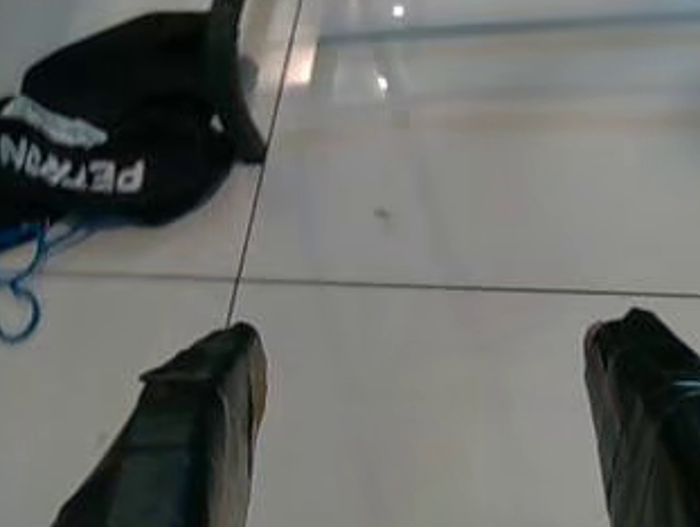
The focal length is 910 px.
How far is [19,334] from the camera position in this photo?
0.85 meters

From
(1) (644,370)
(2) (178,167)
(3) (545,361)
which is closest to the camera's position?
(1) (644,370)

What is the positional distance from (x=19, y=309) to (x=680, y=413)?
85.7cm

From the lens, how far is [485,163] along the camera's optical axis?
806 mm

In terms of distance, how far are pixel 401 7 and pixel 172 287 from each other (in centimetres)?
35.6

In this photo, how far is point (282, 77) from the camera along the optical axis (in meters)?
0.91

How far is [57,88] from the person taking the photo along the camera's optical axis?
91.7 centimetres

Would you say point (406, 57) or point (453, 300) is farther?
point (406, 57)

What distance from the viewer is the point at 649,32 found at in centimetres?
81.8

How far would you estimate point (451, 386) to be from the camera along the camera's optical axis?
0.72 meters

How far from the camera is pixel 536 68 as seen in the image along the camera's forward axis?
0.83 m

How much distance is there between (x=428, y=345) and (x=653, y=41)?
344 mm

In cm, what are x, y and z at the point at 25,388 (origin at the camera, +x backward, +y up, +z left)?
(-82.5, -11.5, 29.4)

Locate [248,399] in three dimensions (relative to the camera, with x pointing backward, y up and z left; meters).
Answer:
(-0.102, -0.015, 0.011)

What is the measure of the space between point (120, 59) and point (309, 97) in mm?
197

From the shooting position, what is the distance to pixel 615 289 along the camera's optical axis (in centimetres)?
72.1

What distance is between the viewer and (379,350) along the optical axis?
2.470 feet

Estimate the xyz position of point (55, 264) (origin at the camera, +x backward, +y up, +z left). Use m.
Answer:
(-0.874, -0.003, 0.283)

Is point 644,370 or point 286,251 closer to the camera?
point 644,370

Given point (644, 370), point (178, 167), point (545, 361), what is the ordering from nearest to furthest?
point (644, 370) < point (545, 361) < point (178, 167)

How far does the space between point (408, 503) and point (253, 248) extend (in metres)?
0.27
